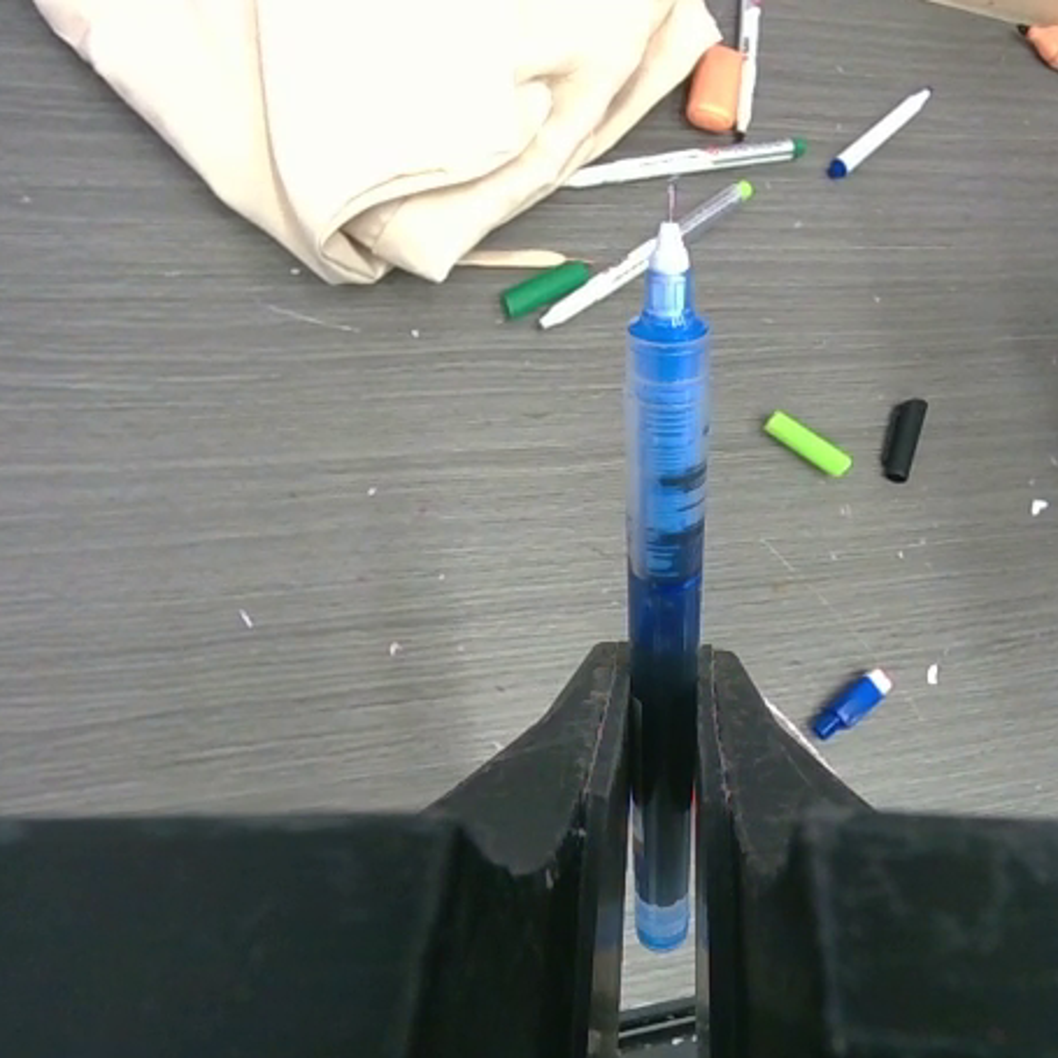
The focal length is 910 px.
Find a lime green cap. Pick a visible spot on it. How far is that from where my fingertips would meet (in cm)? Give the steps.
Where the fingertips would meet: pixel (654, 665), depth ≈ 14.9 cm
Lime green cap: pixel (805, 445), depth ≈ 41.4 cm
Ahead = object depth - fingertip depth = 41.4 - 14.9 = 26.5 cm
Right of the fingertips ≈ 6.5 cm
Down from the fingertips ≈ -7.0 cm
Total distance = √(ahead² + right² + down²) = √(26.5² + 6.5² + (-7.0)²) = 28.2 cm
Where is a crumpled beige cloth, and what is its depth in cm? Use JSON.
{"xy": [391, 119], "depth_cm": 35.3}
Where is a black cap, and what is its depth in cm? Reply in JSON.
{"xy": [905, 440], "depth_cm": 43.0}
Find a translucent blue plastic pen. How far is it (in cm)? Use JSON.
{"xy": [668, 419], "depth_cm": 10.0}
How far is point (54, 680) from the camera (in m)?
0.330
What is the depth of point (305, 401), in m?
0.373
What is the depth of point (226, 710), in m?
0.343
